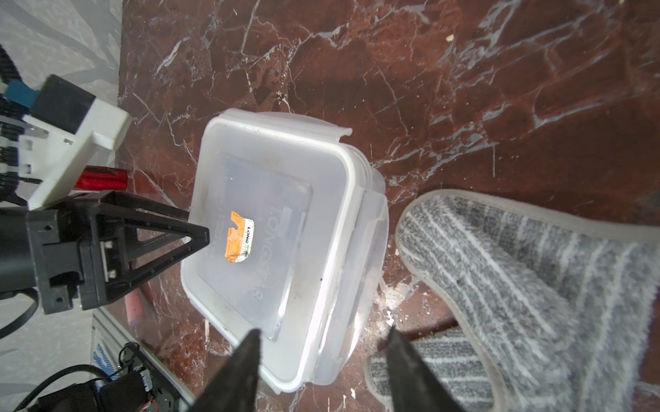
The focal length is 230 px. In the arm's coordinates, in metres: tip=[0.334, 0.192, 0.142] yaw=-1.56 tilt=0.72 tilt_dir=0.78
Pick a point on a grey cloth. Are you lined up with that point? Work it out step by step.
Grey cloth: pixel (544, 279)
Going straight down, the gripper lands at: (401, 272)
Error right in the image: about 0.092 m
Error up in the image: about 0.011 m, ignoring height (the point only appears below the landing spot because of the viewpoint)
Image right, in the arm's axes = (cos(yaw), sin(yaw)) = (cos(-1.56), sin(-1.56)) = (0.011, -1.000)
Image up, in the arm's axes = (-sin(yaw), cos(yaw)) = (1.000, 0.011)
Move = error right * image right + error up * image up = 0.092 * (0.011, -1.000) + 0.011 * (1.000, 0.011) = (0.012, -0.092) m
New position = tip + move = (0.334, 0.192) + (0.012, -0.092) = (0.346, 0.100) m
Length of the move = sqrt(0.012^2 + (-0.092)^2) = 0.093 m
Lined up (within 0.02 m)? 0.093 >= 0.02, so no
